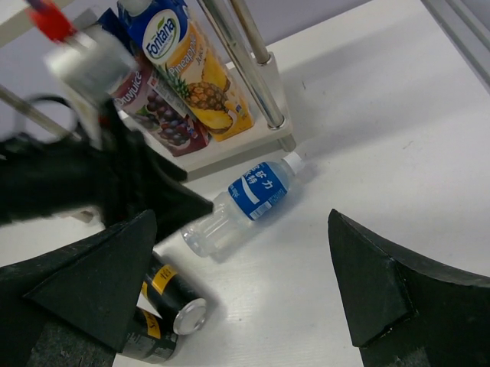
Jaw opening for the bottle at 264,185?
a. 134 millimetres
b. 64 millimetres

b

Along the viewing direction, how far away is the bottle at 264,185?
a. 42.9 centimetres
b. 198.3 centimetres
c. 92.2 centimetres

a

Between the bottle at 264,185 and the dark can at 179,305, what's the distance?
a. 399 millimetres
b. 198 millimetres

b

